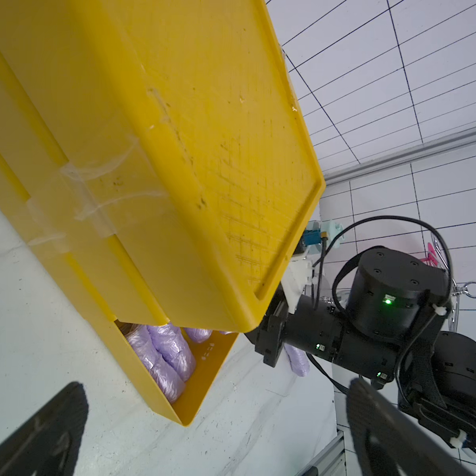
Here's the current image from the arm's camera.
### Should the hand be moved left or right to match up with the yellow plastic drawer at (177, 171)?
left

### How much more must the gripper move forward for its fingers to be level with the yellow plastic drawer at (177, 171)? (in centimetres) Just the number.
5.3

